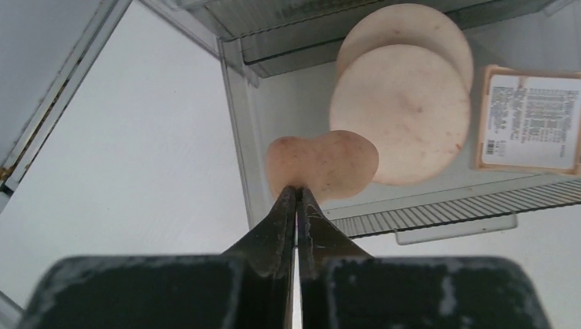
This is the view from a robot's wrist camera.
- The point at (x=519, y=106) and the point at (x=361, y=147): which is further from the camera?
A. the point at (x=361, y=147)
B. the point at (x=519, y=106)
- B. the point at (x=519, y=106)
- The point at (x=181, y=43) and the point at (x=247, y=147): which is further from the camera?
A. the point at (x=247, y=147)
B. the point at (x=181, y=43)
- B. the point at (x=181, y=43)
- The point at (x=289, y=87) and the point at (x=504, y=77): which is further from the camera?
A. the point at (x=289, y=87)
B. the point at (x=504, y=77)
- A. the point at (x=289, y=87)
